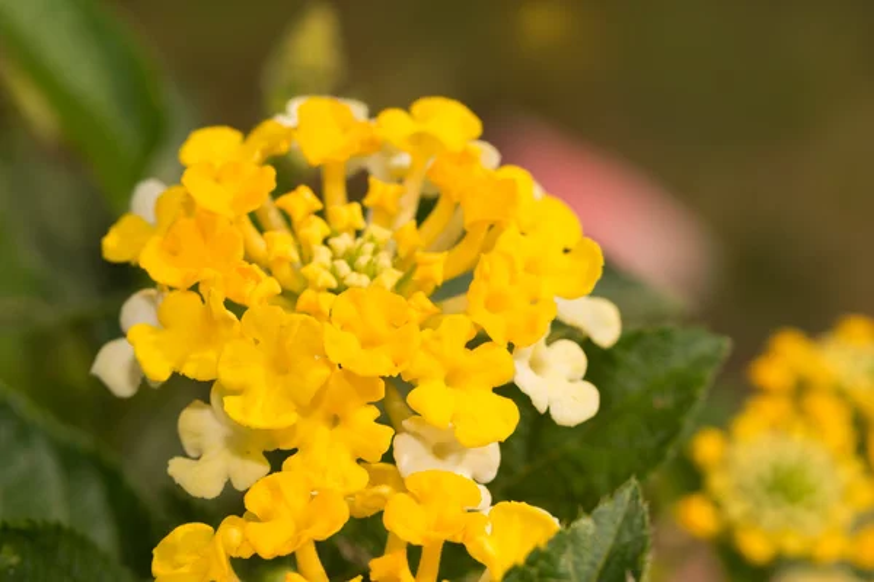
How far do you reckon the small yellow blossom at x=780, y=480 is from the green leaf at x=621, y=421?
3.9 centimeters
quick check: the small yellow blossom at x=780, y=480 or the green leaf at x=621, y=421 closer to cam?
the green leaf
